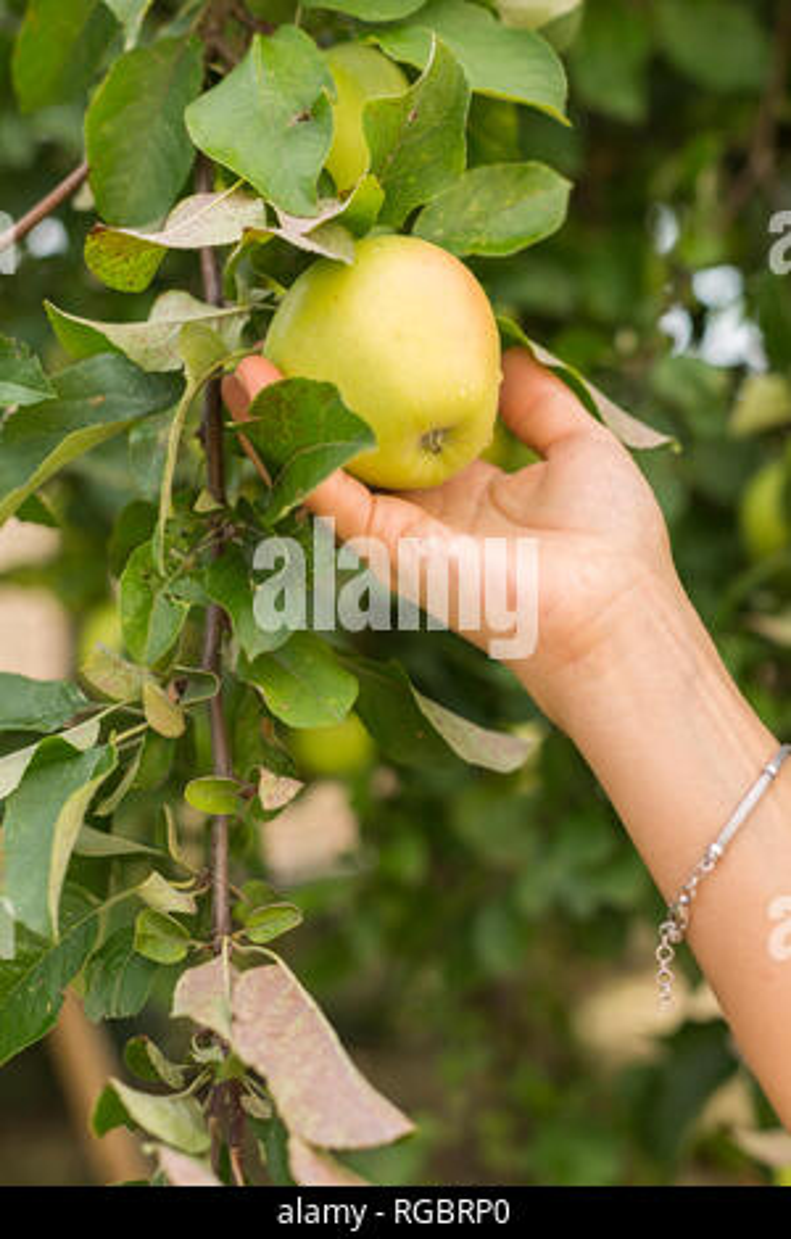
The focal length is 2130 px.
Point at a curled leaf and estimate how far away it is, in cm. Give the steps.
Pixel: (307, 1066)
Opposite edges: (238, 979), (373, 1145)
Size in the image = sqrt((373 - 238)**2 + (1145 - 979)**2) = 214 px
Physical size ~ 5.6 cm
Depth = focal length * physical size / size in the image = 2130 * 5.6 / 214 = 55.7 cm
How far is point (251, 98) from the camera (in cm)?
63.3
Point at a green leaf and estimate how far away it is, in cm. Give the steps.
Pixel: (148, 333)
Opposite edges: (59, 338), (246, 320)
Size in the image = sqrt((246 - 59)**2 + (338 - 320)**2) = 188 px
Physical size ~ 5.7 cm
Depth = focal length * physical size / size in the image = 2130 * 5.7 / 188 = 64.6 cm
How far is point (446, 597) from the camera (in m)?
0.666
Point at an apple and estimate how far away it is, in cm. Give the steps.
Pixel: (399, 354)
Opposite edges: (328, 259), (465, 465)
Size in the image = sqrt((465 - 328)**2 + (465 - 259)**2) = 247 px
Physical size ~ 7.3 cm
Depth = focal length * physical size / size in the image = 2130 * 7.3 / 247 = 63.0 cm
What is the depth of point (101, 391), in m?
0.654
